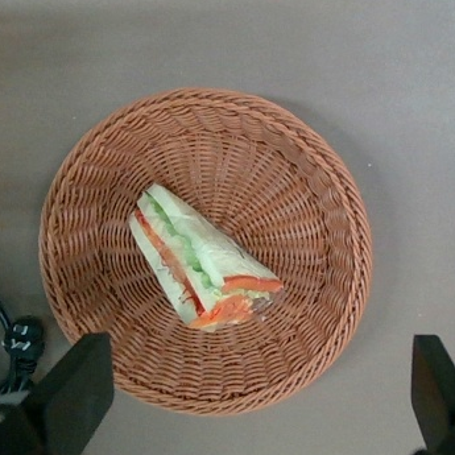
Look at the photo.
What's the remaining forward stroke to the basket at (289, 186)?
31.2 cm

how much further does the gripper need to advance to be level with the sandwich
21.0 cm

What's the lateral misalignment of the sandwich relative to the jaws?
left by 6.4 cm

